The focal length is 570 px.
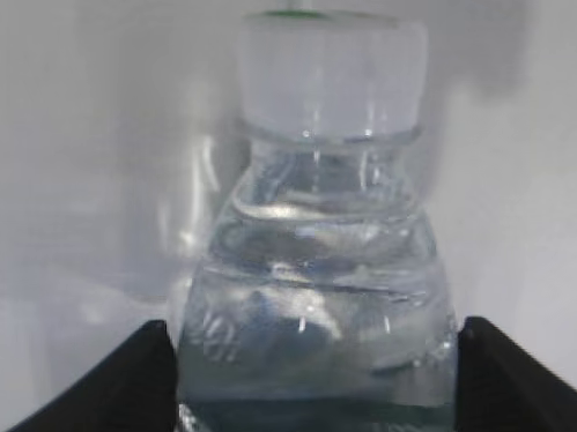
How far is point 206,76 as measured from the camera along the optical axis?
0.122 m

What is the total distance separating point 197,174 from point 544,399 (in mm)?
84

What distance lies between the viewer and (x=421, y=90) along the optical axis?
0.128 meters

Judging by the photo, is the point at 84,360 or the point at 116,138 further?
the point at 84,360

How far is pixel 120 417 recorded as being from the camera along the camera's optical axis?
8.9 centimetres

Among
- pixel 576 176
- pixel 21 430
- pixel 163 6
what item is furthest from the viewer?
pixel 576 176

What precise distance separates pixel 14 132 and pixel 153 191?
3.0cm

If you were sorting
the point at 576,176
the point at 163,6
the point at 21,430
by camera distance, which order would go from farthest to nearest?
the point at 576,176, the point at 163,6, the point at 21,430

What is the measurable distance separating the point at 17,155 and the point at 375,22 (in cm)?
8.1

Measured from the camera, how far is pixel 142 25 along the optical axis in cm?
11.6

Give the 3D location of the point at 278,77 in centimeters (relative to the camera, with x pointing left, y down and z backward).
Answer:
(0.2, -3.0, -12.2)

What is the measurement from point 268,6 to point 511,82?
0.058 metres

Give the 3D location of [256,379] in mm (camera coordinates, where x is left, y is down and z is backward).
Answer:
(7, 33, -116)

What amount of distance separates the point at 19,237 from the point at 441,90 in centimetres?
10.1

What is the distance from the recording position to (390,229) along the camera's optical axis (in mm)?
138

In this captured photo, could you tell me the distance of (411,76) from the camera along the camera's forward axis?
12.6 cm

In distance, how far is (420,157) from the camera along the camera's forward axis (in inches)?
5.31

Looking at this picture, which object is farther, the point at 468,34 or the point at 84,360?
the point at 84,360

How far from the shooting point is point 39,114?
121 millimetres

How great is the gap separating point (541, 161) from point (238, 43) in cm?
7.9

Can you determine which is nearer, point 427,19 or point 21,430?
point 21,430

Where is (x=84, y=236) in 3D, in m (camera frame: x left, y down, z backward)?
(0.046, 0.005, -0.133)

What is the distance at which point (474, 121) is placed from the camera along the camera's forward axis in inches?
5.22
